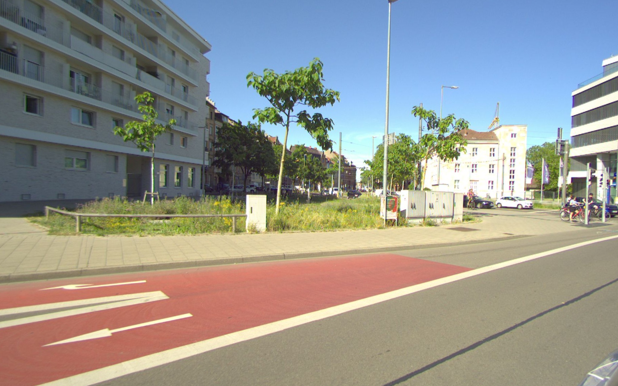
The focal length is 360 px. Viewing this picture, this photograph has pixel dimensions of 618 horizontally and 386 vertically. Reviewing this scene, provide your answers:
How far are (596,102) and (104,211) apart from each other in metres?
75.1

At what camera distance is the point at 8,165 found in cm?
2154

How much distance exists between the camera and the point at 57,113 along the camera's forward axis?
24115 millimetres

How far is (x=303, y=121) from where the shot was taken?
13.8 m

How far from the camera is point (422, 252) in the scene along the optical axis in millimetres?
9025

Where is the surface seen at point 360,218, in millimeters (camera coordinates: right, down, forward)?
(2078, 989, 14327)

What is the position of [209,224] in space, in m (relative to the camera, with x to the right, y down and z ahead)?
(-3.28, 1.01, 11.90)

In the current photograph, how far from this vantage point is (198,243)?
8.78 m

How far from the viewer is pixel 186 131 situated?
39.4 metres

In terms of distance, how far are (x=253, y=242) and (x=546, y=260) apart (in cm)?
699

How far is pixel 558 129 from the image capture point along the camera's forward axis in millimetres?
28471

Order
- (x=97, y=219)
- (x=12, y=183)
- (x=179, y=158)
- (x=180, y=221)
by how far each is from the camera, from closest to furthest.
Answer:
(x=97, y=219) → (x=180, y=221) → (x=12, y=183) → (x=179, y=158)

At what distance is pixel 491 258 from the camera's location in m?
8.26

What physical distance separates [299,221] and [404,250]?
187 inches

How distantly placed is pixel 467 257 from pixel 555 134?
2793 centimetres

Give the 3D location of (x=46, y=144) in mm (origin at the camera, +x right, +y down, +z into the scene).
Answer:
(-17439, -3080, 24001)

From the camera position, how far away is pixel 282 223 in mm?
12217

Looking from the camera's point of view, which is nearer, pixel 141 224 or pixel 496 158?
pixel 141 224

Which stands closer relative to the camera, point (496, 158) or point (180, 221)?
point (180, 221)

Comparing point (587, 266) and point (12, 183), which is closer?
point (587, 266)

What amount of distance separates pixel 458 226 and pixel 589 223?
10584 mm

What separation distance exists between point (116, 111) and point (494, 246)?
29520mm

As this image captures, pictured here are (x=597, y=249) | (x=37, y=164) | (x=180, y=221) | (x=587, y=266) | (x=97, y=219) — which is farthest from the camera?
(x=37, y=164)
